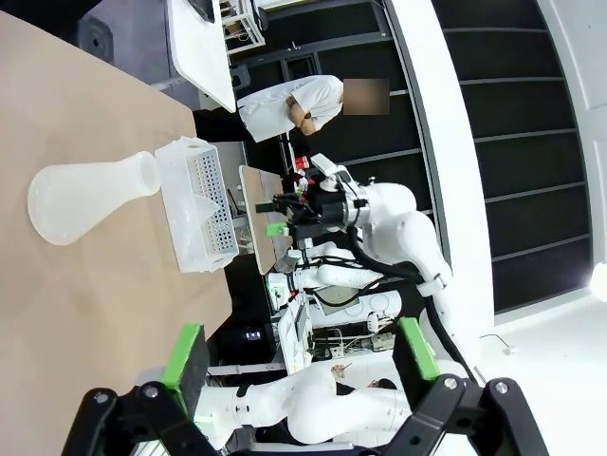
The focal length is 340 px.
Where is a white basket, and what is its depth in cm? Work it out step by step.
Position in the image: (196, 251)
Opposite edges: (182, 138), (210, 271)
Size in the image = sqrt((210 - 182)**2 + (271 - 138)**2) = 136 px
True size ~ 28.4 cm
Depth = focal length * true size / size in the image = 340 * 28.4 / 136 = 71.0 cm
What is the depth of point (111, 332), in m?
0.436
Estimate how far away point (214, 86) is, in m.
1.146
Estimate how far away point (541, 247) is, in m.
4.067
